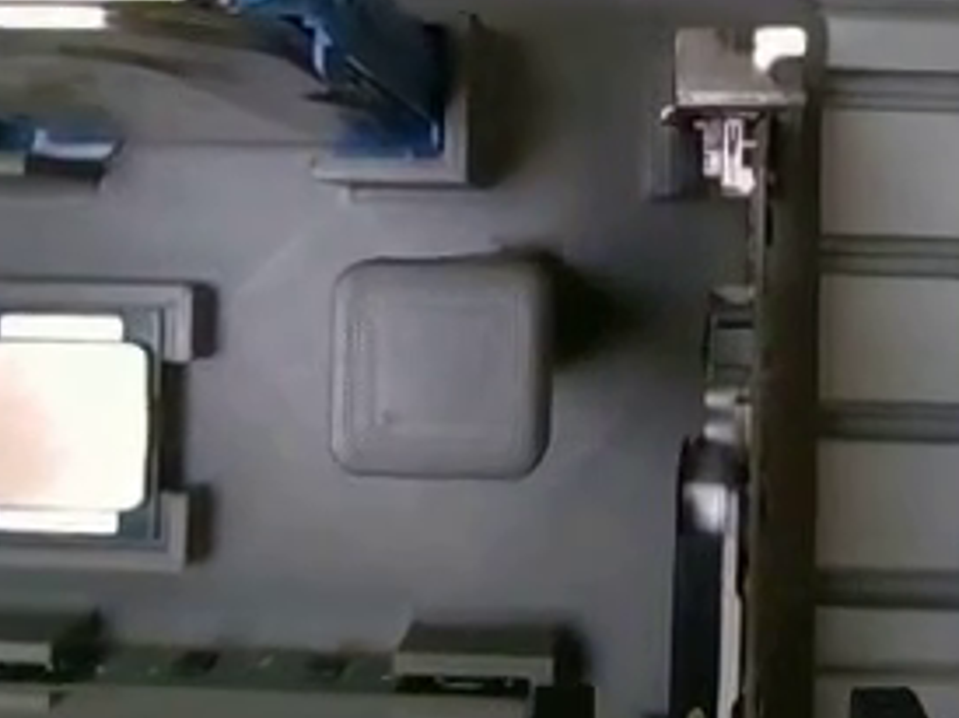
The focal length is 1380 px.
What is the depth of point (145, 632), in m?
0.32
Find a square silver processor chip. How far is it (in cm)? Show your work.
Pixel: (54, 443)
Endpoints: (57, 341), (57, 534)
Size in the image = 534 - 341 = 193 px
Real size ≈ 4.3 cm
Depth = focal length * real size / size in the image = 1380 * 4.3 / 193 = 30.7 cm
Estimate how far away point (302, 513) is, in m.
0.32
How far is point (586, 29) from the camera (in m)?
0.33
